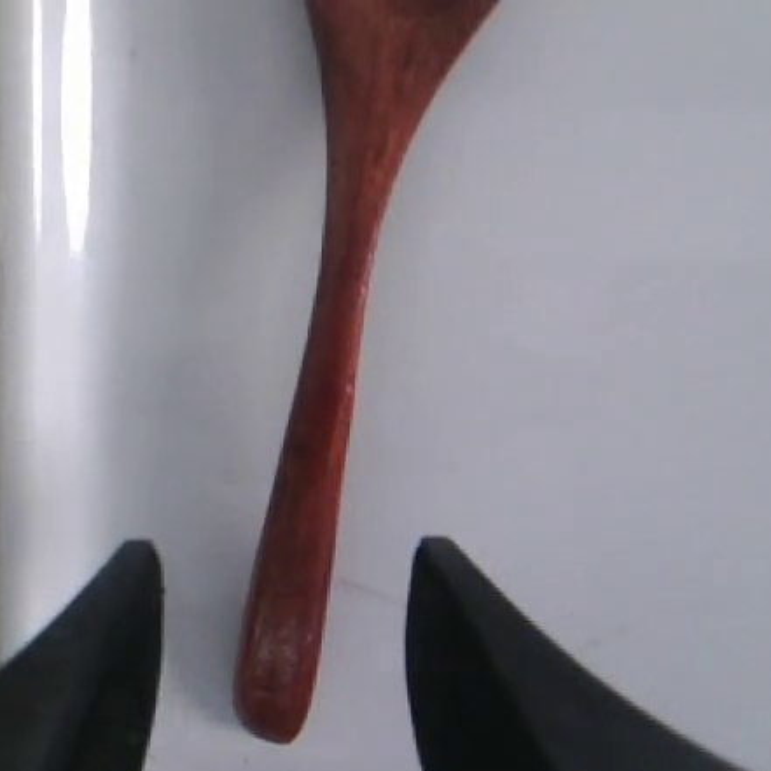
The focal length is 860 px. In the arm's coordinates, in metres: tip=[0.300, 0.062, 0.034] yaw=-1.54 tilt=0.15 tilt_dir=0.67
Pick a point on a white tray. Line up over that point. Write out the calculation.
White tray: at (605, 380)
Where the gripper would land: (304, 511)
Gap right in the image ≈ 0.052 m
Gap up in the image ≈ 0.025 m
Image right, in the arm's axes = (cos(yaw), sin(yaw)) = (cos(-1.54), sin(-1.54)) = (0.031, -1.000)
Image up, in the arm's axes = (-sin(yaw), cos(yaw)) = (1.000, 0.031)
Move = gap right × image right + gap up × image up = 0.052 × (0.031, -1.000) + 0.025 × (1.000, 0.031) = (0.027, -0.051) m
New position = tip + move = (0.300, 0.062) + (0.027, -0.051) = (0.327, 0.011) m
Distance to move = √(0.027² + (-0.051)²) = 0.058 m
Lined up before the move (within 0.02 m)? 0.058 ≥ 0.02, so no
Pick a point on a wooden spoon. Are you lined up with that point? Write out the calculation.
Wooden spoon: at (385, 51)
Where the gripper would land: (304, 511)
Gap right in the image ≈ 0.010 m
Gap up in the image ≈ 0.078 m
Image right, in the arm's axes = (cos(yaw), sin(yaw)) = (cos(-1.54), sin(-1.54)) = (0.031, -1.000)
Image up, in the arm's axes = (-sin(yaw), cos(yaw)) = (1.000, 0.031)
Move = gap right × image right + gap up × image up = 0.010 × (0.031, -1.000) + 0.078 × (1.000, 0.031) = (0.078, -0.008) m
New position = tip + move = (0.300, 0.062) + (0.078, -0.008) = (0.378, 0.054) m
Distance to move = √(0.078² + (-0.008)²) = 0.078 m
Lined up (within 0.02 m)? 0.078 ≥ 0.02, so no
